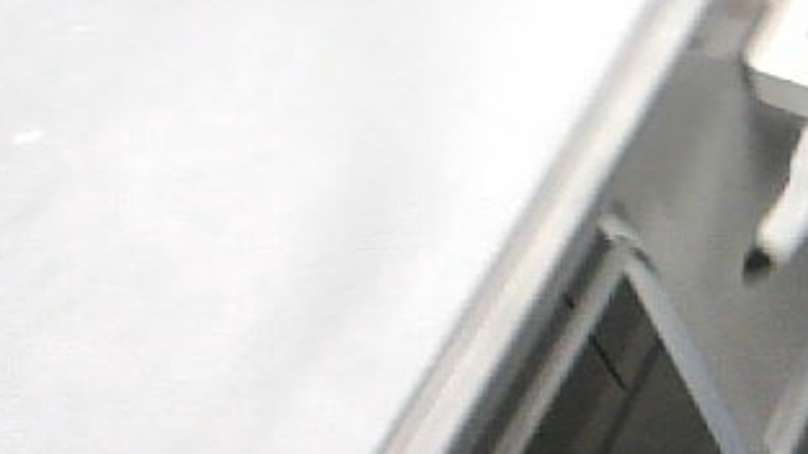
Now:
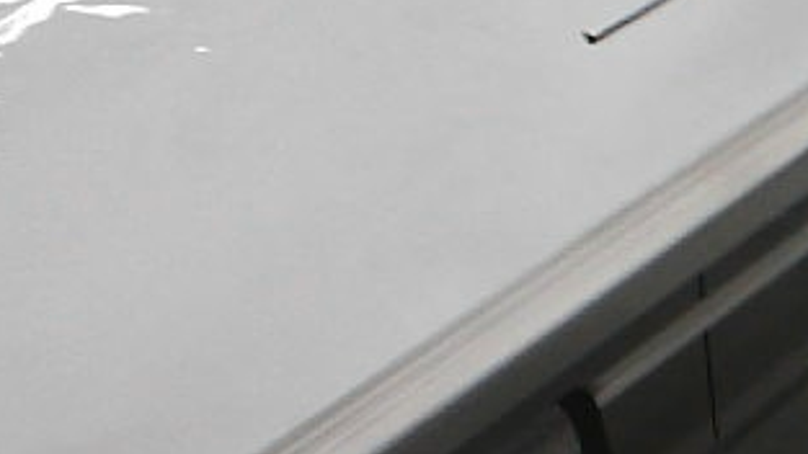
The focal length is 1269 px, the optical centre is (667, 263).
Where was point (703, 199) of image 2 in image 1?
[484, 346]
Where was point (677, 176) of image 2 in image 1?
[451, 336]
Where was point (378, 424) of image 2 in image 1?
out of view
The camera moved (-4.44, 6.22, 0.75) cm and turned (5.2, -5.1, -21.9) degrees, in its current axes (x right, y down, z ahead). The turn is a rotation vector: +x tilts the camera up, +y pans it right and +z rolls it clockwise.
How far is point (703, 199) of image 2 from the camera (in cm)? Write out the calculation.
In image 1: (484, 346)
Lens distortion: small
Without the rotation = (484, 346) rotated by (-5.2, 5.1, 21.9) degrees = (555, 405)
Shift in y = 405 - 199 = 206 px
Pixels from centre = 405 - 263 = 142 px
Depth = (focal length * move down - pixels from centre * move ahead) / shift = (1269 * 6.22 - 142 * 0.75) / 206 = (7893.18 - 106.5) / 206 = 7786.68 / 206 = 37.8 cm
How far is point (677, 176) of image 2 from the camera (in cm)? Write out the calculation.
In image 1: (451, 336)
Lens distortion: small
Without the rotation = (451, 336) rotated by (-5.2, 5.1, 21.9) degrees = (529, 384)
Shift in y = 384 - 176 = 208 px
Pixels from centre = 384 - 263 = 121 px
Depth = (focal length * move down - pixels from centre * move ahead) / shift = (1269 * 6.22 - 121 * 0.75) / 208 = (7893.18 - 90.75) / 208 = 7802.43 / 208 = 37.5 cm
